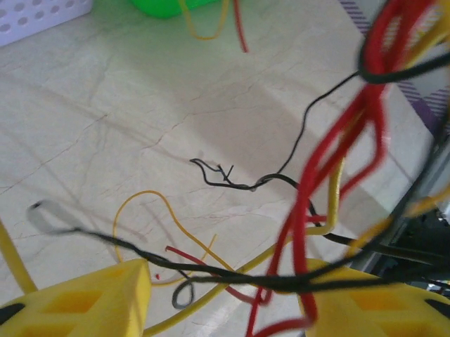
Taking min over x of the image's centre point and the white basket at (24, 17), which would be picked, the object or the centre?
the object
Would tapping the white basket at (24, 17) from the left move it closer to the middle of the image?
yes
